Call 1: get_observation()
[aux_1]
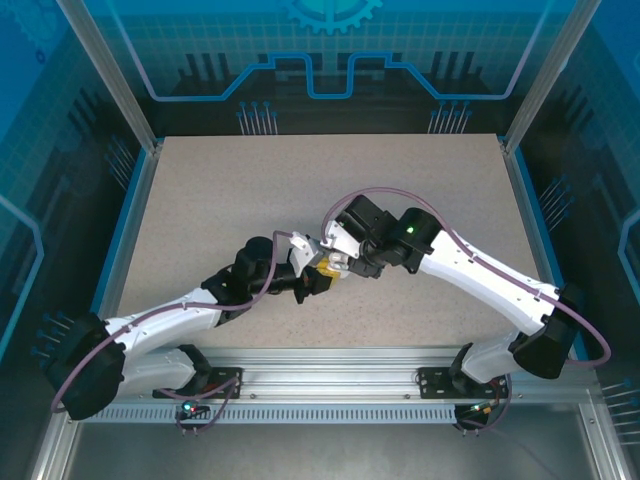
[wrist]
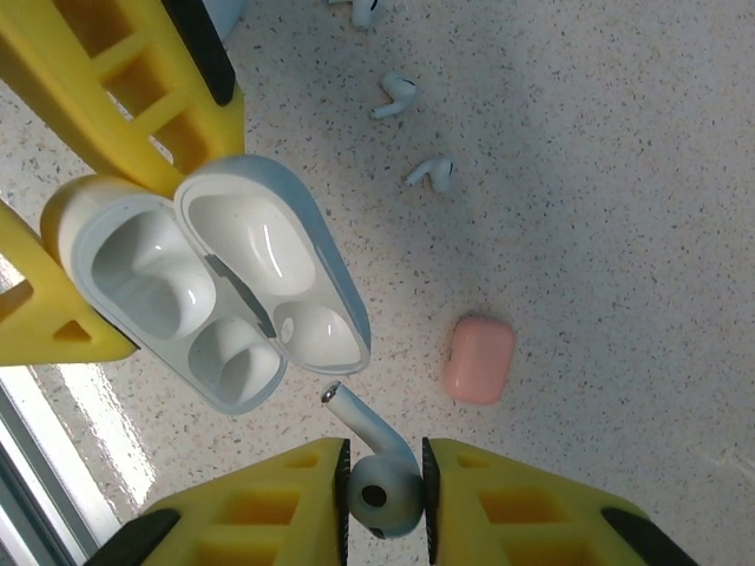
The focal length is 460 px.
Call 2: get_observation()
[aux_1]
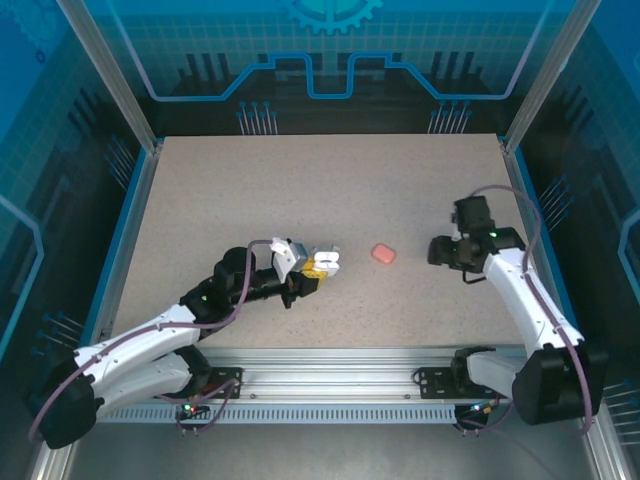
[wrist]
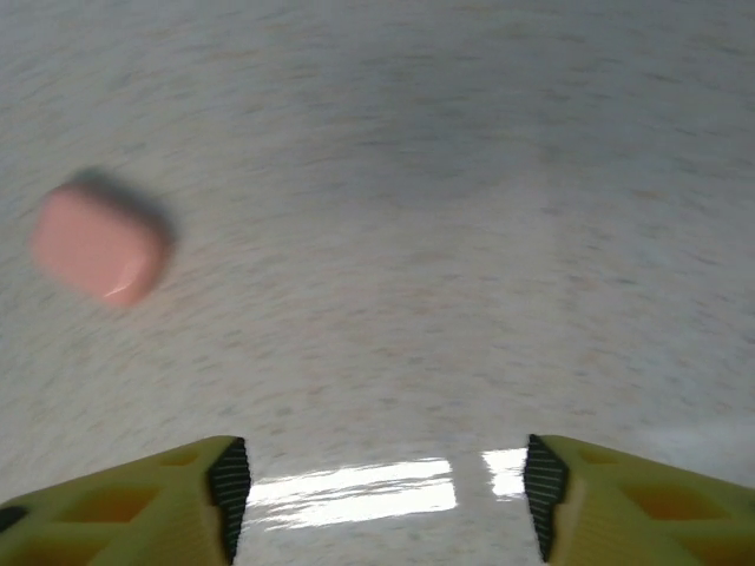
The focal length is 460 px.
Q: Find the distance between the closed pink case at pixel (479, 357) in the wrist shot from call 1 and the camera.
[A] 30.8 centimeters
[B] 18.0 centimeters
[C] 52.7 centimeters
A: A
